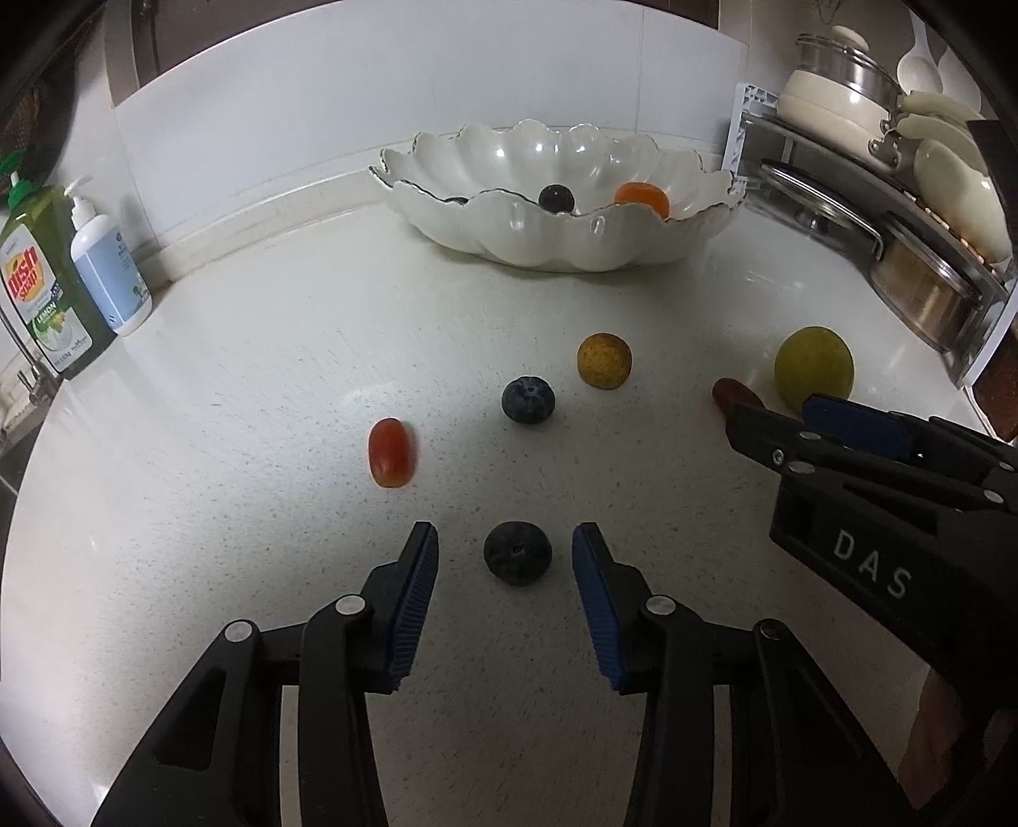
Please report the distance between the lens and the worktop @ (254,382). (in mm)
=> Measured from the camera, the worktop @ (254,382) is 194 mm away.
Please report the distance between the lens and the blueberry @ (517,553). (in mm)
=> Measured from the camera, the blueberry @ (517,553) is 123 mm away.
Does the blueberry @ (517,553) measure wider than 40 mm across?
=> nope
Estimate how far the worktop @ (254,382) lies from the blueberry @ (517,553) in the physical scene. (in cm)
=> From the blueberry @ (517,553) to the worktop @ (254,382) it is 17.9 cm.
